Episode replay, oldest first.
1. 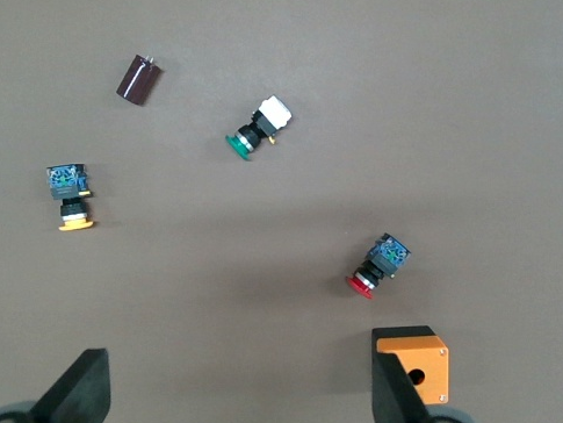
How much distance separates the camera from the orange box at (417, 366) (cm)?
53.1 centimeters
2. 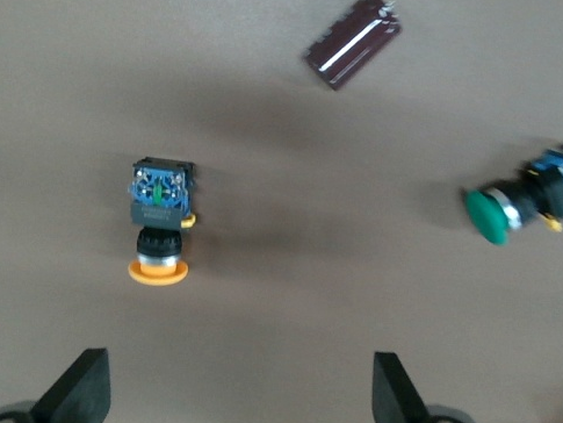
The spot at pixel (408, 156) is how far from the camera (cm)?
29.3 centimeters
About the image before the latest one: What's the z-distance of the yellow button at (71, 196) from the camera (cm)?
52.3 centimeters
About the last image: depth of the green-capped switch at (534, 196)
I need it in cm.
27.9 centimeters
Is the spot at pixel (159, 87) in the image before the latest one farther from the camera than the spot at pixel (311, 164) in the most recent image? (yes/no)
Yes
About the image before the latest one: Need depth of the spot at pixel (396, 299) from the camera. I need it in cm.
58.1 centimeters
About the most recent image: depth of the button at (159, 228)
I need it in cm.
29.0 centimeters
